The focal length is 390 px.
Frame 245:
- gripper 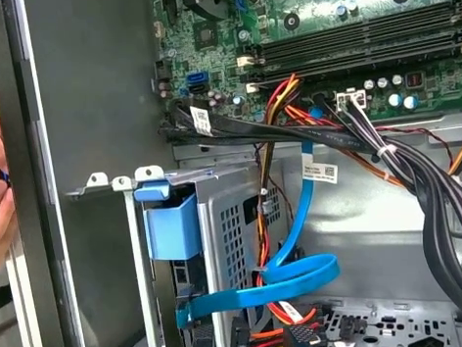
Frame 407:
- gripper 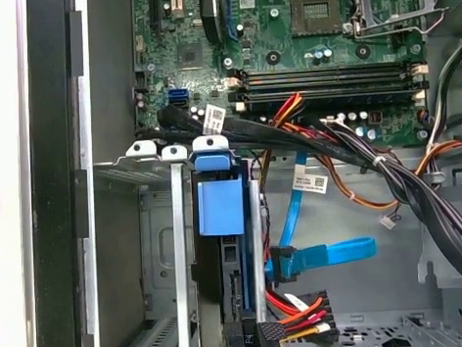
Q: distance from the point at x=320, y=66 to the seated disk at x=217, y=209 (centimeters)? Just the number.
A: 19.9
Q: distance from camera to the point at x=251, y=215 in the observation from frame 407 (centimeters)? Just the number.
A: 19.6
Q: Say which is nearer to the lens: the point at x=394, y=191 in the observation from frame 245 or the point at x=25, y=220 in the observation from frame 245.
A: point at x=25, y=220 in the observation from frame 245
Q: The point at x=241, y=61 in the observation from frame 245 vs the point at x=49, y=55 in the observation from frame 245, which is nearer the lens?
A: point at x=49, y=55 in the observation from frame 245
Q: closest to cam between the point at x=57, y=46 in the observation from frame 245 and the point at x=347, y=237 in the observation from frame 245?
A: point at x=57, y=46 in the observation from frame 245
